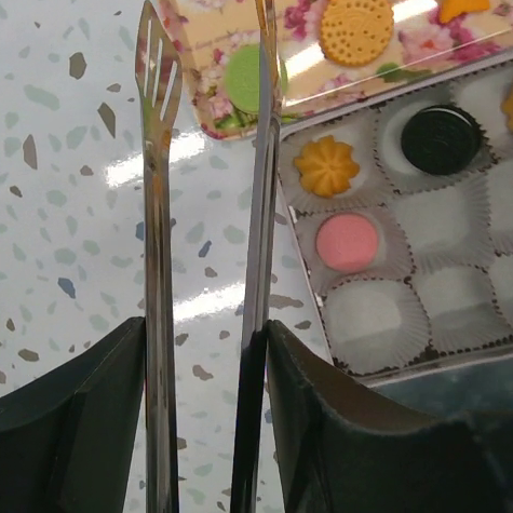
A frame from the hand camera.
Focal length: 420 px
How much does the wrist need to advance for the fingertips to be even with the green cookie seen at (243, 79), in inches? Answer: 8.2 in
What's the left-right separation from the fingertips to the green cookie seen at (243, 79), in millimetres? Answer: 20 mm to the right
